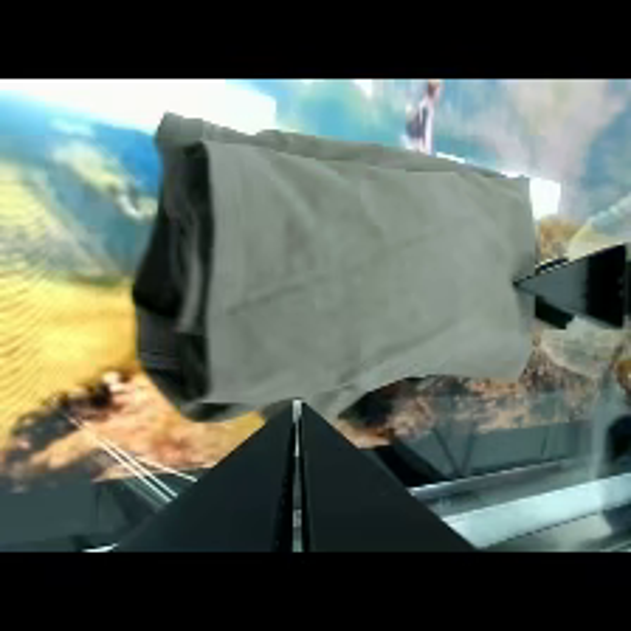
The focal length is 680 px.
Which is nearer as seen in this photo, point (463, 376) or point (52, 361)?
point (52, 361)

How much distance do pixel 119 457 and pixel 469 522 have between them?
0.36 metres

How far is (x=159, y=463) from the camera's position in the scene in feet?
1.37

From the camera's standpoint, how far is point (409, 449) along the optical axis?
562 mm

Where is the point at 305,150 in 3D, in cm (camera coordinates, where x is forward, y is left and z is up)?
(42.7, -0.8, 11.1)

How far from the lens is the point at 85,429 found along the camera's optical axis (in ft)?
1.26

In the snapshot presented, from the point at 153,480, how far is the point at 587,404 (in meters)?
0.50

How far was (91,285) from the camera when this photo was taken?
1.209 ft

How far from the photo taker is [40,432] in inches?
14.54

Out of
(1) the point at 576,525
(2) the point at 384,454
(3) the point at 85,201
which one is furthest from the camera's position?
(1) the point at 576,525

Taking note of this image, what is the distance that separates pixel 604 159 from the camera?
64.4 cm

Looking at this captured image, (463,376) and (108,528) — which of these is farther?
(463,376)

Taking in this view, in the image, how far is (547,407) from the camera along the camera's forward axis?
0.67 m

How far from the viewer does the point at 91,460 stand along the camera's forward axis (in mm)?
391

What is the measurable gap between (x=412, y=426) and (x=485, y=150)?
231 millimetres

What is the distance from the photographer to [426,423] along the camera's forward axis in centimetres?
56.9

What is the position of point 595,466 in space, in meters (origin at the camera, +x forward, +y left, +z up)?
(0.756, -0.338, -0.157)

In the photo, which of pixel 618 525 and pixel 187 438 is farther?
pixel 618 525

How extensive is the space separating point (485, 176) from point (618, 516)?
1.636 ft

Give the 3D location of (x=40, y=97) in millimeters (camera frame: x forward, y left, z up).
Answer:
(334, 125, 113)

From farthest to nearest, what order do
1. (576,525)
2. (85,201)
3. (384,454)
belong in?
(576,525) > (384,454) > (85,201)

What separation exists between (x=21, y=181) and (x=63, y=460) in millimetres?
155

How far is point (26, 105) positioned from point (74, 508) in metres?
0.22
